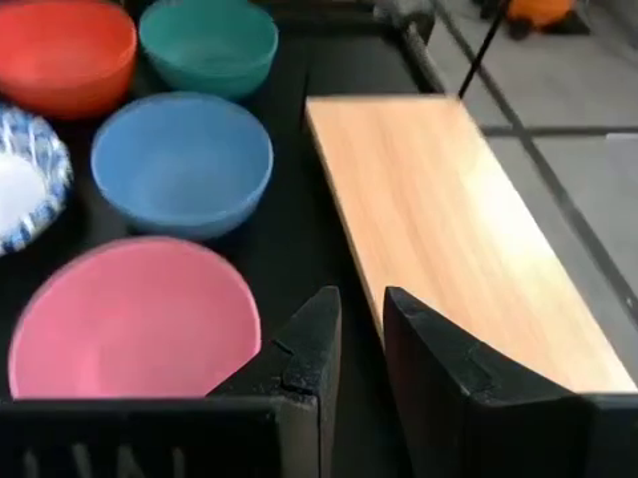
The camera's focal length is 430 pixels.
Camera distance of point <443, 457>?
7.0 centimeters
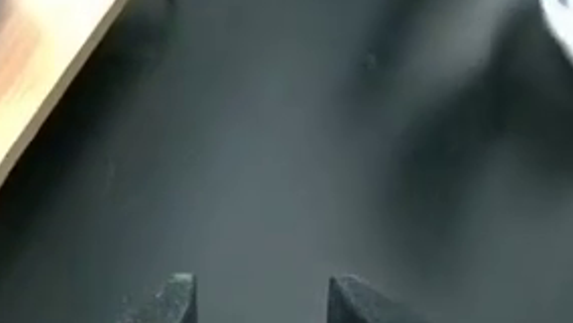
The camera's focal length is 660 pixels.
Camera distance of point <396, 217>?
33.1 centimeters
